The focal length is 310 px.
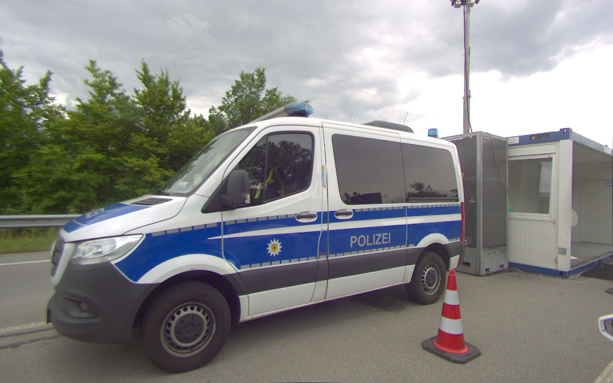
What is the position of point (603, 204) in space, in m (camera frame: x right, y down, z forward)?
(9.42, 0.33, 10.04)

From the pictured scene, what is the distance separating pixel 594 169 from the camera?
10179mm

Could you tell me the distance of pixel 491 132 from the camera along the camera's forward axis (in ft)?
20.8

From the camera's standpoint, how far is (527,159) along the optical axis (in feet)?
22.5

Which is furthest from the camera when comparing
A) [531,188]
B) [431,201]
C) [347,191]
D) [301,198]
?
[531,188]

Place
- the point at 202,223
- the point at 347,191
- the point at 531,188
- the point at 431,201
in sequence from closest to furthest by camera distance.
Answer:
the point at 202,223
the point at 347,191
the point at 431,201
the point at 531,188

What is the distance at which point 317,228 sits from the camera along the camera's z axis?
3.31 metres

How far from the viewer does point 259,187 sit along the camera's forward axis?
4707 millimetres

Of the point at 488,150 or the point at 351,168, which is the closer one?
the point at 351,168

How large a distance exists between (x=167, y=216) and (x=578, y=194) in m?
13.0

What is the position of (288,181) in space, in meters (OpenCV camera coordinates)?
(-0.24, -0.14, 3.67)

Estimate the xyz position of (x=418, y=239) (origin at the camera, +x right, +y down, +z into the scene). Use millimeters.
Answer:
(1454, 579, 4177)

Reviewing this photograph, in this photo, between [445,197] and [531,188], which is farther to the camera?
[531,188]

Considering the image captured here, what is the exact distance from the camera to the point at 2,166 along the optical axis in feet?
44.7

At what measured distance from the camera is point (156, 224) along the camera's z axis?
2.51 meters

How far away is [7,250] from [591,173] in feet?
53.8

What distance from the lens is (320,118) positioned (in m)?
3.49

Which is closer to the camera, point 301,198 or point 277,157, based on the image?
point 301,198

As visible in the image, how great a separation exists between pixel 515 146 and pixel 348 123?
500 centimetres

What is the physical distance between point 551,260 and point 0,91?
760 inches

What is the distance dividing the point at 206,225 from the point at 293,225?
34.3 inches

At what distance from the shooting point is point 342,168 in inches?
137

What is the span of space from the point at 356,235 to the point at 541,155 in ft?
17.4
